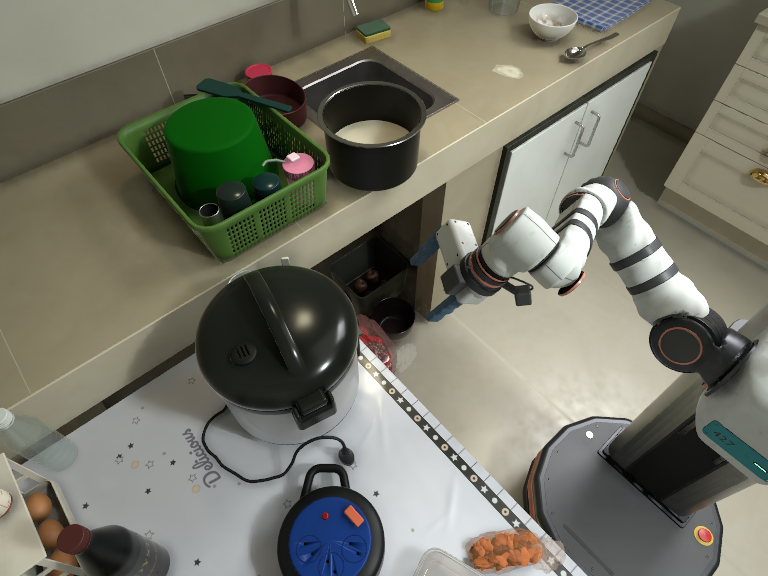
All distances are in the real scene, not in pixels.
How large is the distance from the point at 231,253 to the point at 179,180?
23.3cm

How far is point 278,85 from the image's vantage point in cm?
140.8

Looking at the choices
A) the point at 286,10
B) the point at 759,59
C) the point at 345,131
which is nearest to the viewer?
the point at 345,131

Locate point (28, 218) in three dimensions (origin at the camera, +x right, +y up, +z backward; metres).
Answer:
(-0.818, 0.160, -1.160)

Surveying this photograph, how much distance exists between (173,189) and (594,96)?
1.36m

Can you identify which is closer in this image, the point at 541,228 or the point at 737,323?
the point at 541,228

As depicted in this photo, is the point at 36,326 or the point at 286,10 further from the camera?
the point at 286,10

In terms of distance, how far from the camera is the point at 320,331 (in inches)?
33.13

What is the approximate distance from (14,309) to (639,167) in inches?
103.41

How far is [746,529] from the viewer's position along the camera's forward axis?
61.51 inches

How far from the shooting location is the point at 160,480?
960mm

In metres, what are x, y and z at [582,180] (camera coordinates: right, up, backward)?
(0.835, 0.452, -2.121)

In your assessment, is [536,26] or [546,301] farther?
[546,301]

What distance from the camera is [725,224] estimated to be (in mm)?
2195

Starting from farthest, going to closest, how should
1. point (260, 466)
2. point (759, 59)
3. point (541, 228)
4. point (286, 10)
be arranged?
point (759, 59) > point (286, 10) > point (260, 466) > point (541, 228)

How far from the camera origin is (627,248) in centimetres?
81.6

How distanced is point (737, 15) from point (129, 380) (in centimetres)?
273.0

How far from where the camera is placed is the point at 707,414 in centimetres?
83.0

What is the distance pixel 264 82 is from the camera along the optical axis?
1402 mm

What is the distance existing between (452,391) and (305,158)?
3.501 feet

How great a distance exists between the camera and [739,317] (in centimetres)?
201.7

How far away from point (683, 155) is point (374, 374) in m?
1.79

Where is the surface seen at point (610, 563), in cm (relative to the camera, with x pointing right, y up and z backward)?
(58.2, -70.8, -129.6)
